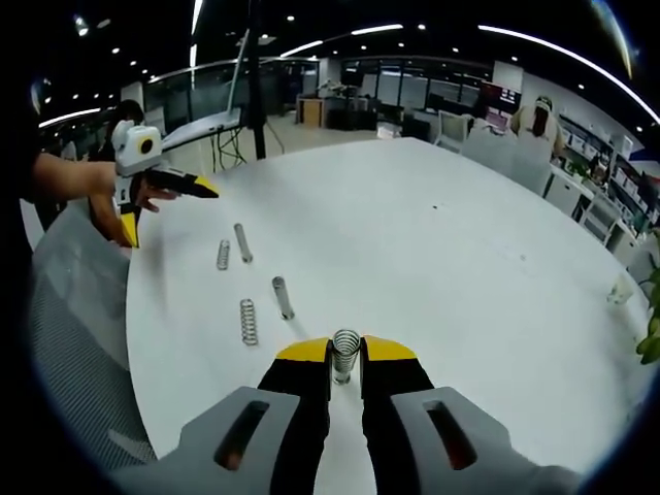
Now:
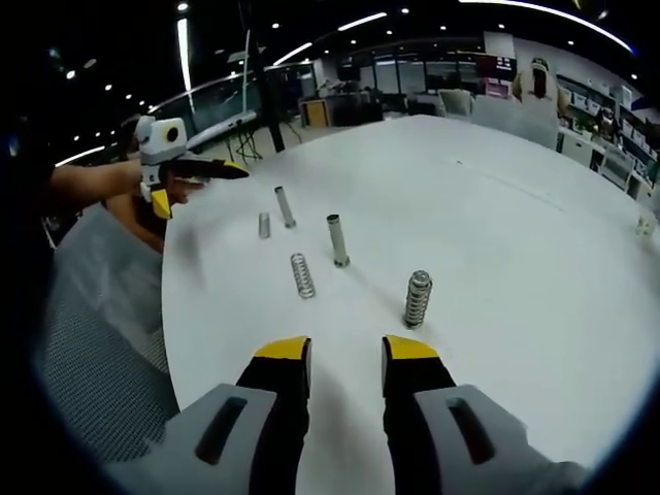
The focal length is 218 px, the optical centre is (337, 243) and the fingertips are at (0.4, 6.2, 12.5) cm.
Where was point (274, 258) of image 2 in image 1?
[228, 295]
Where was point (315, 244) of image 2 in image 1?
[266, 286]
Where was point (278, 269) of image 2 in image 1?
[231, 308]
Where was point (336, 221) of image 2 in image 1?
[282, 286]
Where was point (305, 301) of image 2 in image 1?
[249, 348]
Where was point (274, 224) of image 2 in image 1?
[233, 254]
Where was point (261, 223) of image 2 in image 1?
[221, 251]
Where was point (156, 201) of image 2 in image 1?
[124, 224]
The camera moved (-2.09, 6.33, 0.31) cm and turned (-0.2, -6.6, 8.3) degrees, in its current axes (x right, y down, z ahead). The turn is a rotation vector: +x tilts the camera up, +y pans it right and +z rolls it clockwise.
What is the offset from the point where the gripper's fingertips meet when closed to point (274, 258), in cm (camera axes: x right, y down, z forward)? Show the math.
Match in image 1: (228, 295)
Lens distortion: too large to triangulate
Depth: about 25.5 cm
Right of the camera: about -7.6 cm
Down from the camera: about 1.8 cm
From the fingertips = (right, down, depth) - fingertips = (-7.6, 1.8, 25.5) - (0.4, 6.2, 12.5) = (-8.0, -4.4, 13.0) cm
Is that point where the fingertips would close? no
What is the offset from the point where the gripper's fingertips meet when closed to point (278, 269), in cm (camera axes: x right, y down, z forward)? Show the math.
Match in image 1: (231, 308)
Lens distortion: too large to triangulate
Depth: about 23.8 cm
Right of the camera: about -6.6 cm
Down from the camera: about 2.9 cm
From the fingertips = (right, down, depth) - fingertips = (-6.6, 2.9, 23.8) - (0.4, 6.2, 12.5) = (-7.0, -3.3, 11.3) cm
Is that point where the fingertips would close? no
